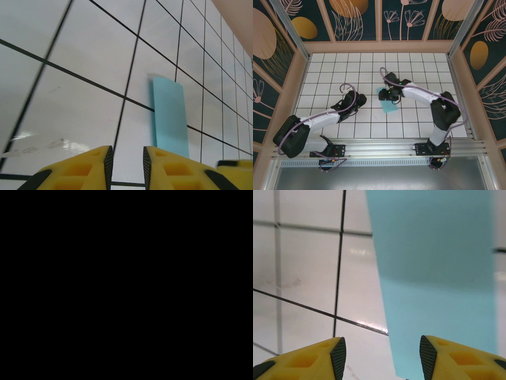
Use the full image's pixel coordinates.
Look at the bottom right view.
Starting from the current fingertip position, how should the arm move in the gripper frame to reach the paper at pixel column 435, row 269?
4.8 cm right, 2.3 cm up and 6.5 cm forward to get there.
